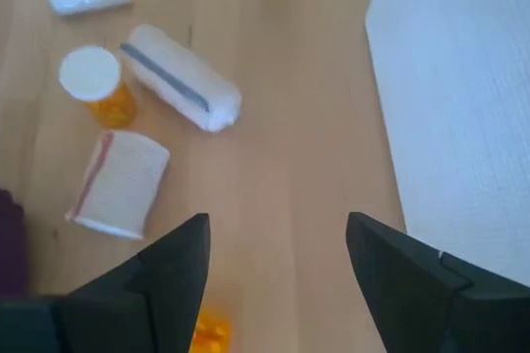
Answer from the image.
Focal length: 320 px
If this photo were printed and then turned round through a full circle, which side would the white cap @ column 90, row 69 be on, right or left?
Left
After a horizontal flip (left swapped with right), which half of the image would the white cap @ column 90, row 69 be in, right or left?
Right
